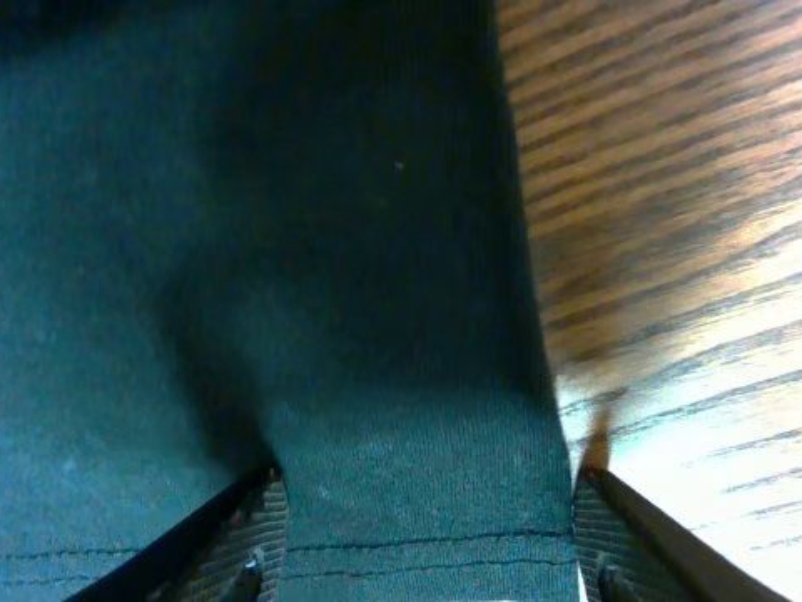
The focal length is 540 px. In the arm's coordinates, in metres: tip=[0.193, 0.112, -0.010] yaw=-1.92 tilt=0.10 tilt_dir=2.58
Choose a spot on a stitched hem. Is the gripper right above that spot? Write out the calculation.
Stitched hem: at (416, 557)
Going straight down, the gripper lands at: (426, 497)
Offset right in the image ≈ -0.001 m
Offset up in the image ≈ -0.009 m
Image right, in the arm's axes = (cos(yaw), sin(yaw)) = (cos(-1.92), sin(-1.92)) = (-0.342, -0.940)
Image up, in the arm's axes = (-sin(yaw), cos(yaw)) = (0.940, -0.342)
Move = offset right * image right + offset up * image up = -0.001 * (-0.342, -0.940) + (-0.009) * (0.940, -0.342) = (-0.008, 0.004) m
Target = tip + move = (0.193, 0.112) + (-0.008, 0.004) = (0.185, 0.116) m
Distance to move = sqrt((-0.008)^2 + 0.004^2) = 0.009 m
Lined up (within 0.02 m)? 0.009 < 0.02, so yes
